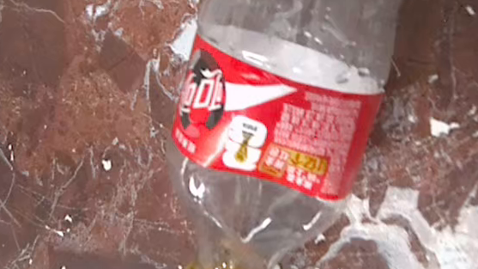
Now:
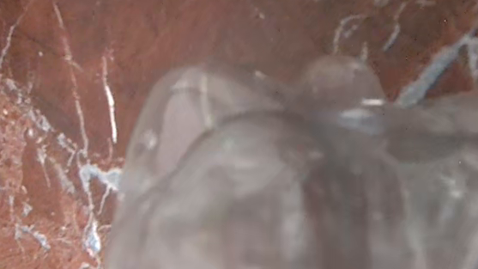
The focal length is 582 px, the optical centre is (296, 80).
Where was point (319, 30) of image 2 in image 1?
out of view
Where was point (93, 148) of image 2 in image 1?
out of view
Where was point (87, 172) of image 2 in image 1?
out of view
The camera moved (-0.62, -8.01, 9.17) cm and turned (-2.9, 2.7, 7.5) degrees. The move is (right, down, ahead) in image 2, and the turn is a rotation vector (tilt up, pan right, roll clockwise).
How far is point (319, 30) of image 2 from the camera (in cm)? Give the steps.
Match in image 1: out of view, so can't triangulate
Depth: about 11.4 cm
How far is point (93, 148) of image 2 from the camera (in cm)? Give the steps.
Match in image 1: out of view, so can't triangulate
Depth: about 15.3 cm
